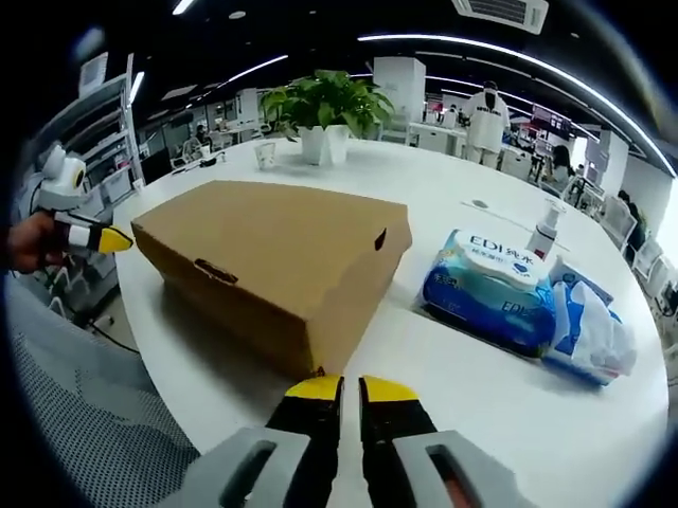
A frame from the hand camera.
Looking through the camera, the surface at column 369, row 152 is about 30.5 inches away.
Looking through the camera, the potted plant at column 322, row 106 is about 16.9 inches away.
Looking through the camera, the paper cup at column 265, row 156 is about 23.2 inches away.
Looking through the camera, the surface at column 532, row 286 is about 5.9 inches away.
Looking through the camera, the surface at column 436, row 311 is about 8.4 inches away.
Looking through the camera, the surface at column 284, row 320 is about 3.6 inches away.
